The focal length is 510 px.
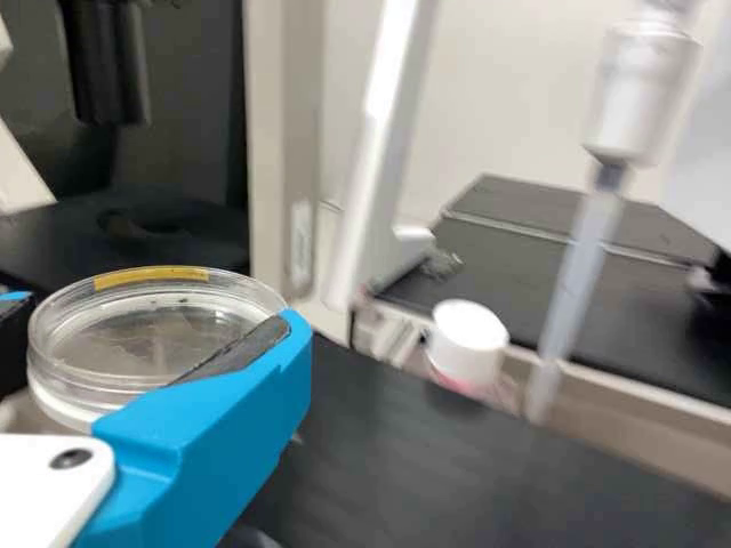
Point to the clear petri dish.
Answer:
(127,341)

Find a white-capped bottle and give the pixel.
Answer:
(467,341)

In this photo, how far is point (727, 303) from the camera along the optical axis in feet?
1.345
